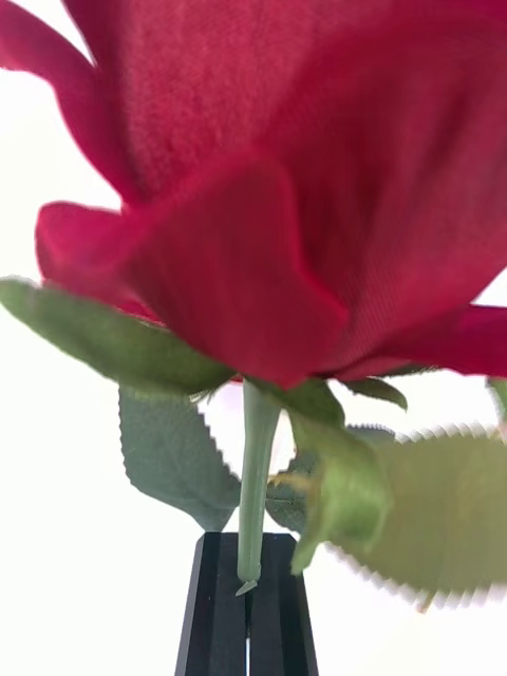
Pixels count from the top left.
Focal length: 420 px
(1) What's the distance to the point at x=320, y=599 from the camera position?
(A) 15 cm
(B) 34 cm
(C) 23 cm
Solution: C
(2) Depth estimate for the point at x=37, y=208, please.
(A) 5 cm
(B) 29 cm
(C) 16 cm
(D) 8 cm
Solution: C
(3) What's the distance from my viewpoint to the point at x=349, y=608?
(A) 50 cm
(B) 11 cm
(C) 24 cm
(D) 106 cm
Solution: C
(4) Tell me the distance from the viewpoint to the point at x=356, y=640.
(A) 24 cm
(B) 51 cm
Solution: A
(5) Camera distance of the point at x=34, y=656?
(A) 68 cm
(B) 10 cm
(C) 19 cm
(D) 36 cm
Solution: C
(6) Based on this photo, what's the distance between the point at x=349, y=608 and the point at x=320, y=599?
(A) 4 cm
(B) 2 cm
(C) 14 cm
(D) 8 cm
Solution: B
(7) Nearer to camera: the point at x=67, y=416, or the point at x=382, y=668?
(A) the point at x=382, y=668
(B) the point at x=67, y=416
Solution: B
